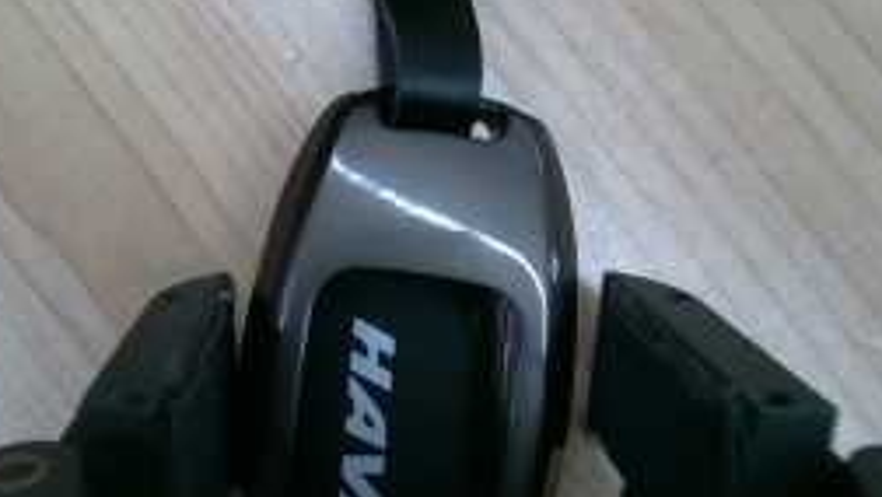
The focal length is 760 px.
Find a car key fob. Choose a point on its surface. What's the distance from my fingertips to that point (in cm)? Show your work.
Where the fingertips would meet: pixel (412, 330), depth ≈ 11.2 cm
Car key fob: pixel (407, 446), depth ≈ 7.9 cm
Forward = object depth - fingertip depth = 7.9 - 11.2 = -3.3 cm
Right of the fingertips ≈ -0.3 cm
Down from the fingertips ≈ 1.0 cm
Total distance = sqrt(forward^2 + right^2 + down^2) = sqrt((-3.3)^2 + (-0.3)^2 + 1.0^2) = 3.5 cm
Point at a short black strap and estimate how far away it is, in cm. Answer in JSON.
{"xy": [428, 33], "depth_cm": 9.3}
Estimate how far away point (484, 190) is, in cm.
7.9
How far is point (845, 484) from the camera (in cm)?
6.4
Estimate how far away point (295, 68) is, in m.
0.111
